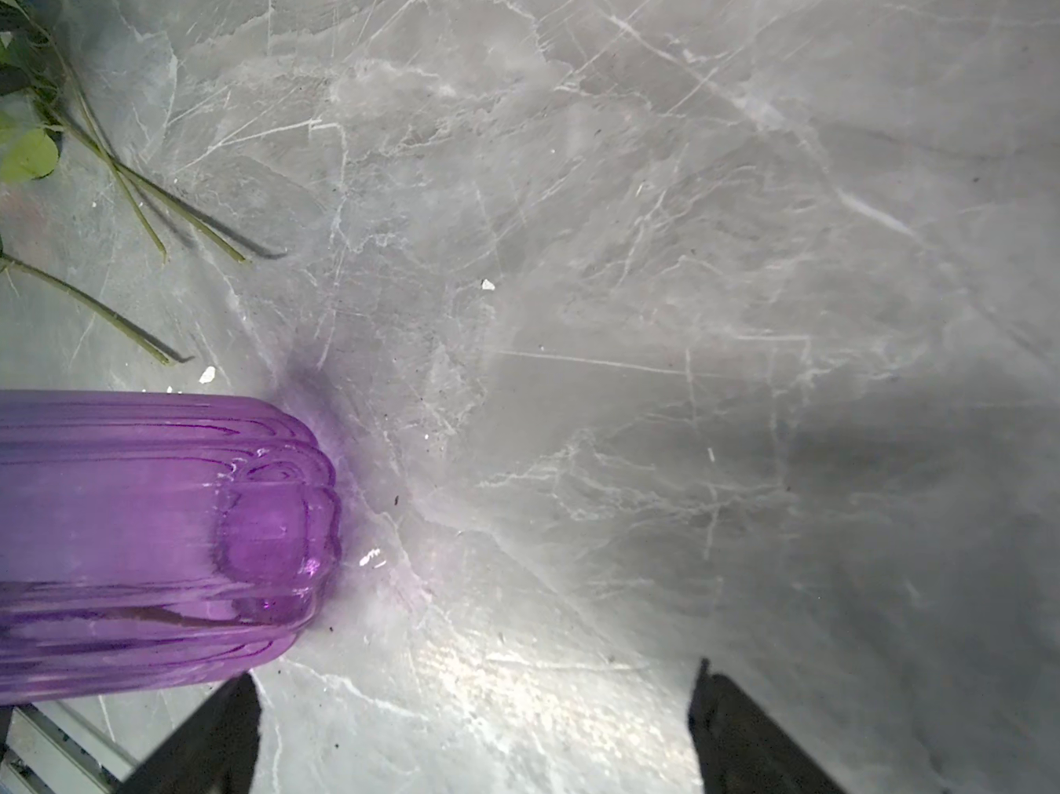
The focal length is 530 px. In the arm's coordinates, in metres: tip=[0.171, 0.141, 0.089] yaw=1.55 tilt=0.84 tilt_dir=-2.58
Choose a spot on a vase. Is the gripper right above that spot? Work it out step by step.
Vase: pixel (84, 585)
Spot straight below the gripper: (603, 632)
Gap right in the picture ≈ -0.133 m
Gap up in the picture ≈ 0.012 m
Picture right, in the arm's axes = (cos(yaw), sin(yaw)) = (cos(1.55), sin(1.55)) = (0.021, 1.000)
Picture up, in the arm's axes = (-sin(yaw), cos(yaw)) = (-1.000, 0.021)
Move = gap right * picture right + gap up * picture up = -0.133 * (0.021, 1.000) + 0.012 * (-1.000, 0.021) = (-0.015, -0.133) m
Target = tip + move = (0.171, 0.141) + (-0.015, -0.133) = (0.156, 0.008) m
Length of the move = sqrt((-0.015)^2 + (-0.133)^2) = 0.134 m
Lined up (within 0.02 m)? 0.134 >= 0.02, so no
